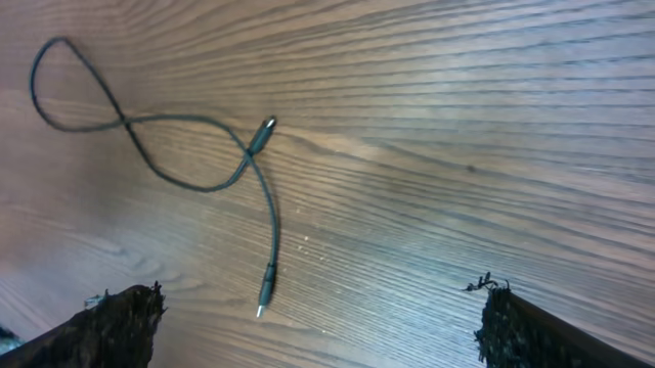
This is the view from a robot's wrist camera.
The forward distance from the fingertips along the approach axis to the small plug located at column 271, row 269 is 5.9 inches.
The arm's lateral step to align the jaws with the small plug located at column 271, row 269 is 1.8 inches to the left.
